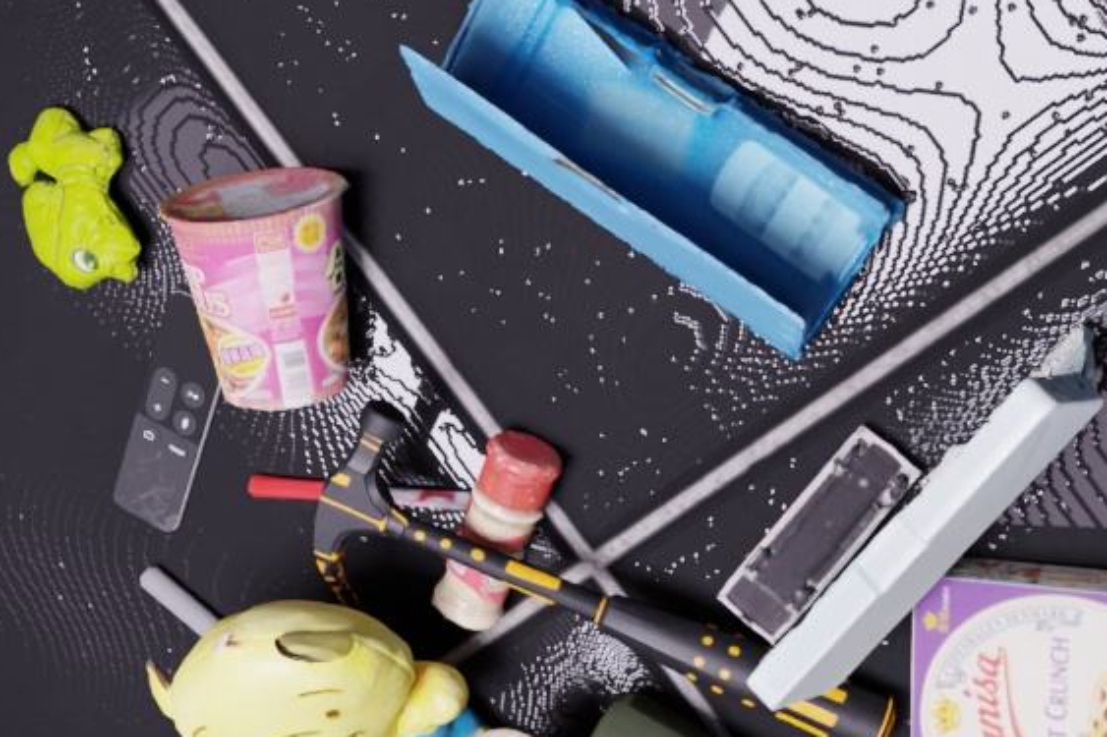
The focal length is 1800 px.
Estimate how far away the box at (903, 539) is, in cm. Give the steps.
Opposite edges: (1094, 356), (766, 706)
True size ≈ 22.0 cm
Size in the image = √((1094 − 766)² + (706 − 356)²) = 480 px
Depth = focal length × true size ÷ size in the image = 1800 × 22.0 ÷ 480 = 82.5 cm
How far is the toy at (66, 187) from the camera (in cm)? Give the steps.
Opposite edges: (52, 107), (87, 289)
True size ≈ 10.5 cm
Size in the image = √((87 − 52)² + (289 − 107)²) = 185 px
Depth = focal length × true size ÷ size in the image = 1800 × 10.5 ÷ 185 = 102.2 cm
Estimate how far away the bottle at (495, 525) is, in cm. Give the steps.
Opposite edges: (534, 435), (456, 626)
True size ≈ 11.1 cm
Size in the image = √((534 − 456)² + (626 − 435)²) = 206 px
Depth = focal length × true size ÷ size in the image = 1800 × 11.1 ÷ 206 = 97.0 cm
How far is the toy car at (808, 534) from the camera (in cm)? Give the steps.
Opposite edges: (894, 447), (743, 623)
True size ≈ 11.6 cm
Size in the image = √((894 − 743)² + (623 − 447)²) = 232 px
Depth = focal length × true size ÷ size in the image = 1800 × 11.6 ÷ 232 = 90.0 cm
